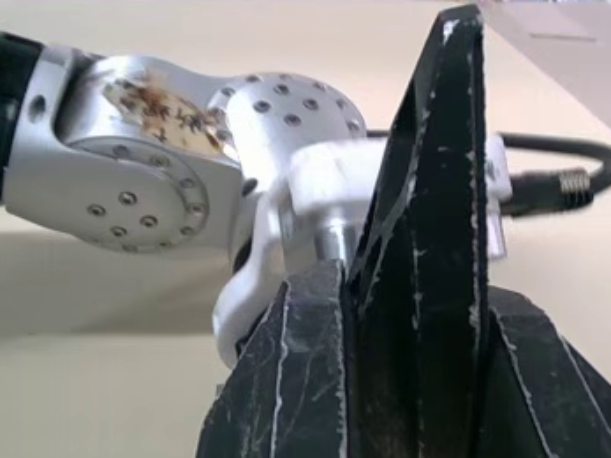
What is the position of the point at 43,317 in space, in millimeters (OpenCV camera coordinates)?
(-97, 33, 264)

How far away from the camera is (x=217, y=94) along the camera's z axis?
0.243 meters

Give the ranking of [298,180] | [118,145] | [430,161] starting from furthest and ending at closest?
[118,145] → [298,180] → [430,161]

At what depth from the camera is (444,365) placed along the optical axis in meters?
0.072

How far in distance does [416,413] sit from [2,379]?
0.203 m

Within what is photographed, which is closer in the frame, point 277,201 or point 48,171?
point 277,201

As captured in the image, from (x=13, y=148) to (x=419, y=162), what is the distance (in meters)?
0.180

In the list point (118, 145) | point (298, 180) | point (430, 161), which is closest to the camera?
point (430, 161)

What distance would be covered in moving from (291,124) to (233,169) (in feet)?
0.088

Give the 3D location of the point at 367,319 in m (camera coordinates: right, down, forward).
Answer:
(0.007, 0.010, 0.077)

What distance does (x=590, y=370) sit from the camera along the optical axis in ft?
0.224

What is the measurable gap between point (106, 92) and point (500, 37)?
0.401m

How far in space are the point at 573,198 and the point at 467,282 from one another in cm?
11.8

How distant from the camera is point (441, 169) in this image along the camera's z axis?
69 mm

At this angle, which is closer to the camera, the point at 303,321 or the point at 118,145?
the point at 303,321

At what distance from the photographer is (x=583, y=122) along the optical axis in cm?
41.9

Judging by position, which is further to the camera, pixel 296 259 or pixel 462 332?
pixel 296 259

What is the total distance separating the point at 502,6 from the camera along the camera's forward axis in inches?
24.35

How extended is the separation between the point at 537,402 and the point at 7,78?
20.1 centimetres

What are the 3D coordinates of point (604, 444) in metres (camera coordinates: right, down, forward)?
(0.027, 0.019, 0.060)

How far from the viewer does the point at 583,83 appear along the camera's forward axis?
18.67 inches

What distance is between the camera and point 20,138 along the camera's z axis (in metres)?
0.216

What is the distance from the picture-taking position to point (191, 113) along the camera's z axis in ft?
0.758
